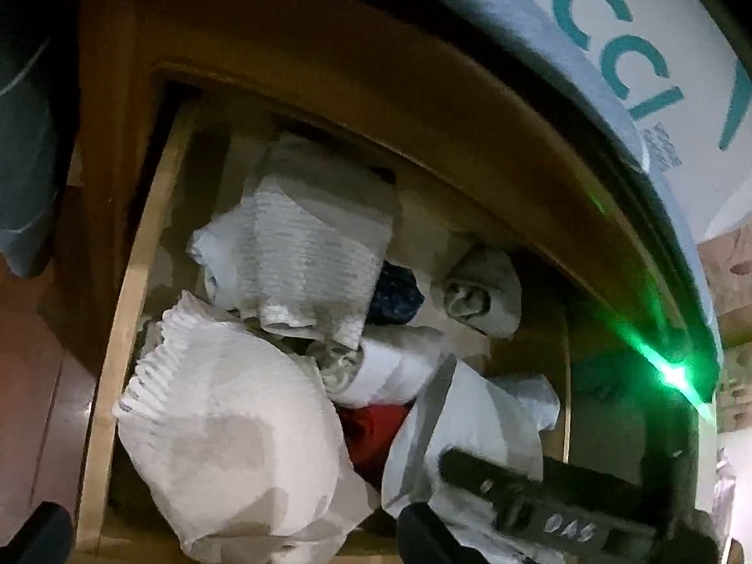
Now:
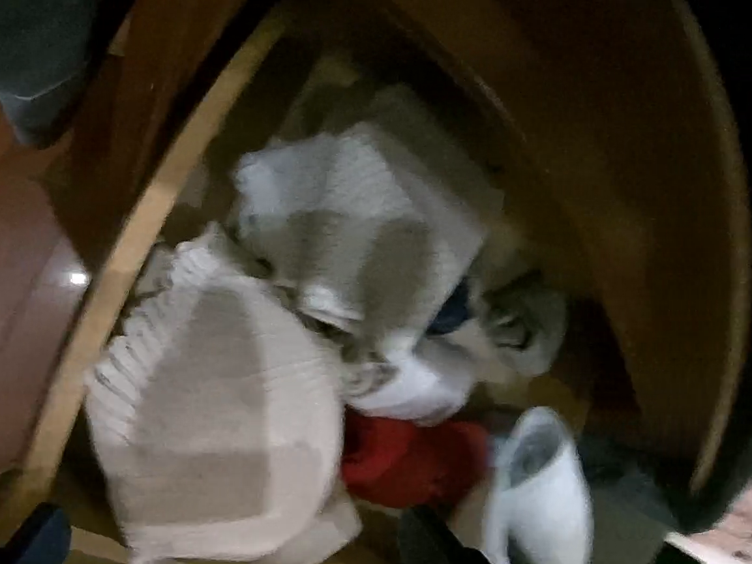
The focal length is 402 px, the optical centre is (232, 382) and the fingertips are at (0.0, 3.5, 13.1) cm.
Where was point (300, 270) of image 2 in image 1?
[256, 301]
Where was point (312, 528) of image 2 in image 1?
[333, 505]
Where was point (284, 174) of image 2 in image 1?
[224, 237]
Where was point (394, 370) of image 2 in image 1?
[360, 357]
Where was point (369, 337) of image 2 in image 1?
[327, 336]
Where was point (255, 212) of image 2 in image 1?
[213, 273]
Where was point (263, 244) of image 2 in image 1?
[226, 295]
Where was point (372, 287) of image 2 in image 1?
[313, 295]
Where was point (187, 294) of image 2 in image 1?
[176, 343]
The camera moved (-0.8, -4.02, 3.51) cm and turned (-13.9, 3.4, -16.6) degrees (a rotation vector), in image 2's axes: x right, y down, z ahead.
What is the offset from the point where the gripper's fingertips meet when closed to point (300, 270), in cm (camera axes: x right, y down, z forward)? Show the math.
Same point in image 1: (256, 301)
Lens distortion: small
With the camera's turn undone = (256, 301) rotated by (13.9, -3.4, 16.6) degrees = (272, 202)
Parallax in y = 202 - 270 = -68 px
Pixels from centre = 202 - 382 = -180 px
Depth = (focal length · move down - pixels from centre · move ahead) / parallax = (402 · (-4.02) - (-180) · 3.51) / (-68) = (-1616.04 - (-631.8)) / (-68) = -984.24 / (-68) = 14.5 cm
Right of the camera ≈ 2.6 cm
Down from the camera ≈ -4.2 cm
Offset = (right, down, depth) - fingertips = (2.6, -4.2, 14.5) - (0.0, 3.5, 13.1) = (2.6, -7.7, 1.4) cm
Between the fingers? no
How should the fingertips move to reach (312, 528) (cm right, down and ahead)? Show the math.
Same point in image 1: (333, 505)
Lens distortion: small
With the camera's turn undone = (333, 505) rotated by (13.9, -3.4, 16.6) degrees = (281, 423)
Parallax in y = 423 - 528 = -105 px
Pixels from centre = 423 - 382 = 41 px
Depth = (focal length · move down - pixels from centre · move ahead) / parallax = (402 · (-4.02) - 41 · 3.51) / (-105) = (-1616.04 - 143.91) / (-105) = -1759.95 / (-105) = 16.8 cm
Right of the camera ≈ 3.5 cm
Down from the camera ≈ 6.5 cm
Offset = (right, down, depth) - fingertips = (3.5, 6.5, 16.8) - (0.0, 3.5, 13.1) = (3.5, 3.0, 3.7) cm
Between the fingers? no
